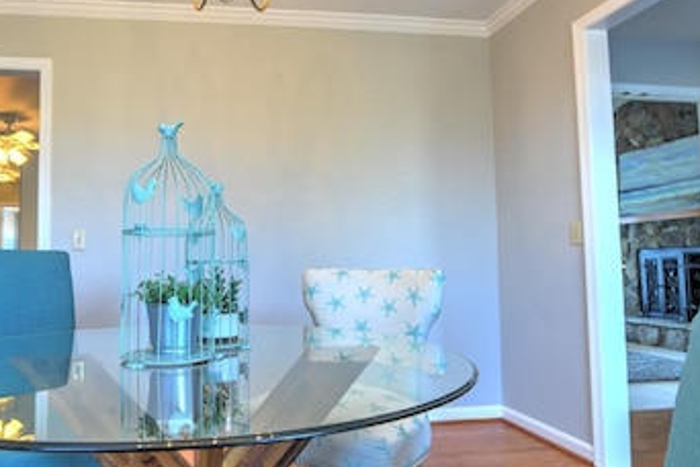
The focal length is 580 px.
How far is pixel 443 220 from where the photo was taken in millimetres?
3577

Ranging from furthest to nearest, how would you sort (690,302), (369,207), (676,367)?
(690,302) > (676,367) > (369,207)

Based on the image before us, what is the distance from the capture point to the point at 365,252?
3420mm

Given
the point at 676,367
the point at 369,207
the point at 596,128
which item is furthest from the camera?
the point at 676,367

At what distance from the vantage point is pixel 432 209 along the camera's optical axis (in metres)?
3.56

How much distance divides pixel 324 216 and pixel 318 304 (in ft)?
4.12

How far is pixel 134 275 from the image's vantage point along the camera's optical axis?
296 cm

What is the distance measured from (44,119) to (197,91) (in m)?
0.84

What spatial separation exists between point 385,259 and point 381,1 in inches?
56.3

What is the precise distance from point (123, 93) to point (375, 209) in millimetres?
1565

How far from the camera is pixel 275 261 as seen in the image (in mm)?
3264

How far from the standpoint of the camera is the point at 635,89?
4.06 metres

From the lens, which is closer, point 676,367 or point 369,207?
point 369,207

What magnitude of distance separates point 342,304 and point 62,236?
1677 millimetres

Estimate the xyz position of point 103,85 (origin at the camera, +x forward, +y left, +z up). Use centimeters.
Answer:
(301, 135, 81)

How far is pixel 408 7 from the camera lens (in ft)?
11.1

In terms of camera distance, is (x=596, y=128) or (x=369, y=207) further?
(x=369, y=207)

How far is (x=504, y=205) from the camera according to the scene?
3.58 meters

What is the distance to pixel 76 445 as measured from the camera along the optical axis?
29.0 inches

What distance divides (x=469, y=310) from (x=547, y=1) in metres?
1.70

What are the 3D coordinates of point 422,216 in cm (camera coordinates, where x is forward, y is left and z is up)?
(354, -40, 10)

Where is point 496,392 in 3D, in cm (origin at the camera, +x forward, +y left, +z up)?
(359, -81, -92)

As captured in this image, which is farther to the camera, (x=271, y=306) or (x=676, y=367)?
(x=676, y=367)
